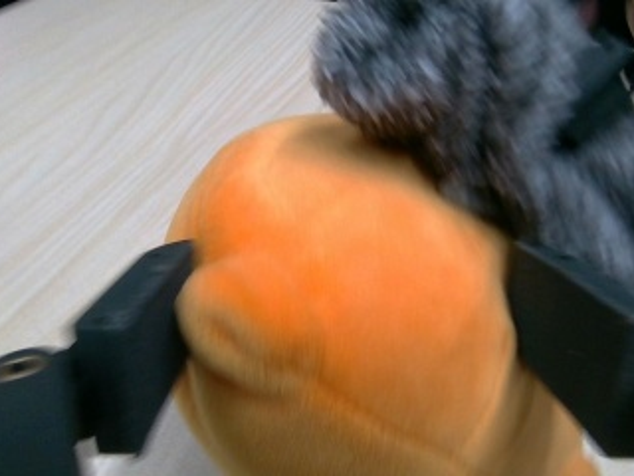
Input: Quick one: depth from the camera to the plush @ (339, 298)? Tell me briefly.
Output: 3.0 inches.
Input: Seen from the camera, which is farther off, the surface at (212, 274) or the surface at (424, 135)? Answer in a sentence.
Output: The surface at (424, 135) is deeper.
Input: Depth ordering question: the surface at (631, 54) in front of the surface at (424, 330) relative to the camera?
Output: no
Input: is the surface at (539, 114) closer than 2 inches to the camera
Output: no
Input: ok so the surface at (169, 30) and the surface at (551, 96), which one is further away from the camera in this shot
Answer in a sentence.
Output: The more distant is the surface at (169, 30).
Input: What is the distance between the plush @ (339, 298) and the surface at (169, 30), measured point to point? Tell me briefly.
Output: Just about 15.9 inches.
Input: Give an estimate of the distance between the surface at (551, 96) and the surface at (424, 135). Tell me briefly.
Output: Around 1.1 inches.
